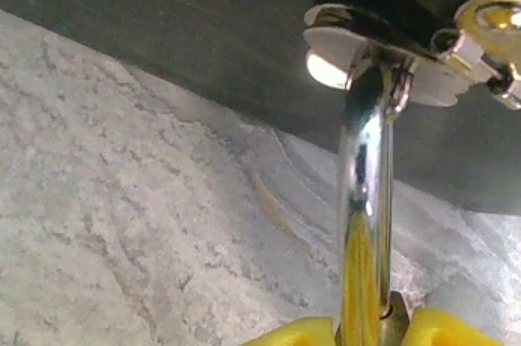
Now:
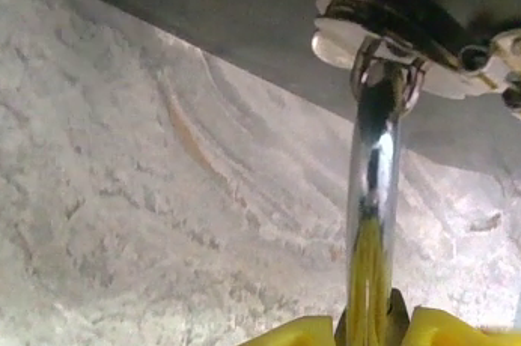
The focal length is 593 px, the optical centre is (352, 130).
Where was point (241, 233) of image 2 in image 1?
[325, 291]
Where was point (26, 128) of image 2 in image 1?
[143, 217]
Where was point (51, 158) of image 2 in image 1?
[165, 240]
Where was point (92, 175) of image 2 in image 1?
[198, 251]
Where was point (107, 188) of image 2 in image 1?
[210, 262]
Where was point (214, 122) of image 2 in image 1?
[292, 194]
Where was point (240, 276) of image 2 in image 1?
hidden
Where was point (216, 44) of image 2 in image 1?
[288, 126]
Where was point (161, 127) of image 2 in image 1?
[249, 203]
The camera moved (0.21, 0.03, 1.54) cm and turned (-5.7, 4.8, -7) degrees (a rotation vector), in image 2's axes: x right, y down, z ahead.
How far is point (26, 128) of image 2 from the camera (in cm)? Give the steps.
Match in image 1: (143, 217)
Lens distortion: small
With the camera's turn undone = (143, 217) rotated by (5.7, -4.8, 7) degrees = (81, 130)
Parallax in x = 81 − 26 = 55 px
Pixels from centre = 81 − 352 = -271 px
Depth = (focal length × move right − pixels from centre × move ahead) / parallax = (593 × 0.21 − (-271) × 1.54) / 55 = (124.53 − (-417.34)) / 55 = 541.87 / 55 = 9.9 cm
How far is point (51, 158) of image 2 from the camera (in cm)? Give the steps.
Match in image 1: (165, 240)
Lens distortion: small
With the camera's turn undone = (165, 240) rotated by (5.7, -4.8, 7) degrees = (103, 155)
Parallax in x = 103 − 51 = 52 px
Pixels from centre = 103 − 352 = -249 px
Depth = (focal length × move right − pixels from centre × move ahead) / parallax = (593 × 0.21 − (-249) × 1.54) / 52 = (124.53 − (-383.46)) / 52 = 507.99 / 52 = 9.8 cm
